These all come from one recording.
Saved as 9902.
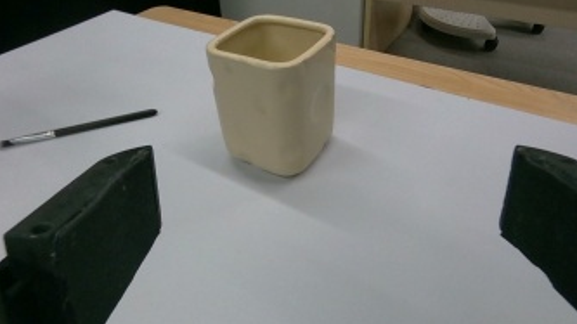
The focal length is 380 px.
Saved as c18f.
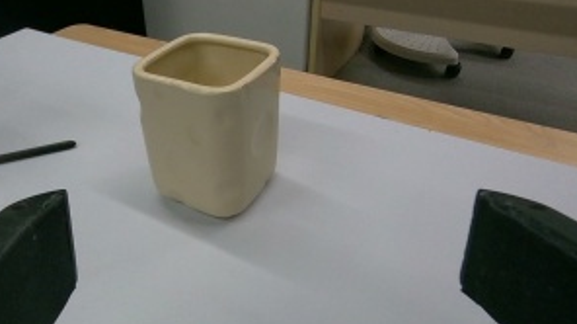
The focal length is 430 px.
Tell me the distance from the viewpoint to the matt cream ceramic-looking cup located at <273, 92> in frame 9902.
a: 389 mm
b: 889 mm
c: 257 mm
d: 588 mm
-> c
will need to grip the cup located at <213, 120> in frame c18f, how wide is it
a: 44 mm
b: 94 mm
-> b
